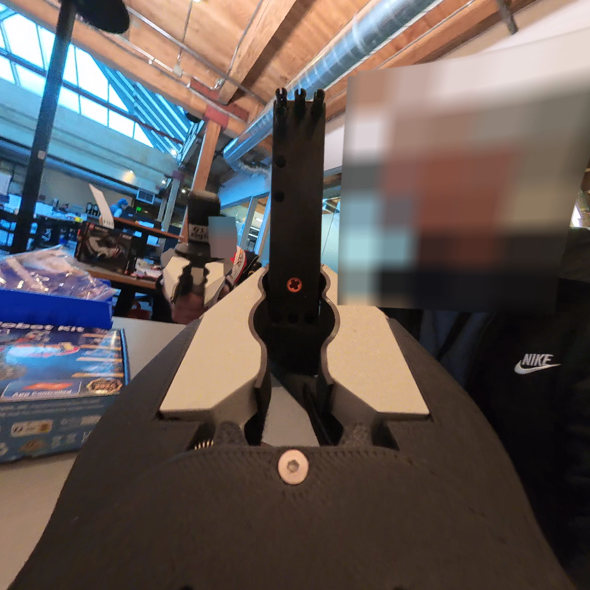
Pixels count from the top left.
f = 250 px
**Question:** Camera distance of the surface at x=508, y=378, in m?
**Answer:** Relative to the camera, the surface at x=508, y=378 sits at a depth of 0.307 m.

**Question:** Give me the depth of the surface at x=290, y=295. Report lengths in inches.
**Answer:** Along the camera's viewing axis, the surface at x=290, y=295 is 4.6 in out.

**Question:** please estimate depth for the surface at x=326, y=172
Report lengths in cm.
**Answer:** The distance between the lens and the surface at x=326, y=172 is 334.6 cm.

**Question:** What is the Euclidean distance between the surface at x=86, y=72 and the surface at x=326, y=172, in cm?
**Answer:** Straight-line distance, the surface at x=86, y=72 to the surface at x=326, y=172: 462.9 cm.

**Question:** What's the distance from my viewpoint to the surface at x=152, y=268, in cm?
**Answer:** The distance between the lens and the surface at x=152, y=268 is 197.4 cm.

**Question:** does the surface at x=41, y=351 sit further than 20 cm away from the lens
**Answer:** yep

